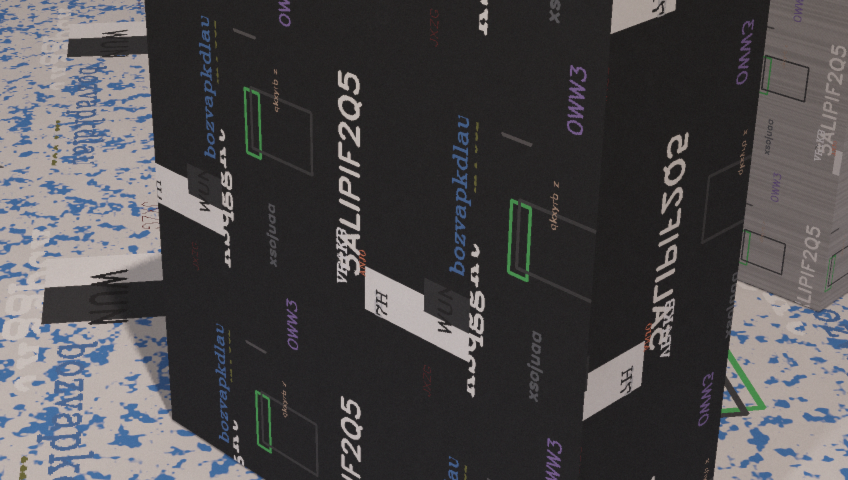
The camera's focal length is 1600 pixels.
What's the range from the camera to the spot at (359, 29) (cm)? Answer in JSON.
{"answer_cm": 40.5}
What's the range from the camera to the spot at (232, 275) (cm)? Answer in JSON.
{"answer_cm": 48.2}
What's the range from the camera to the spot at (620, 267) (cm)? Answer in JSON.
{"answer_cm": 38.1}
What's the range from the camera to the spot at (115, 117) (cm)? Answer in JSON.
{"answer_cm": 76.6}
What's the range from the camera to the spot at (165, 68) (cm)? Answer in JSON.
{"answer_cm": 47.2}
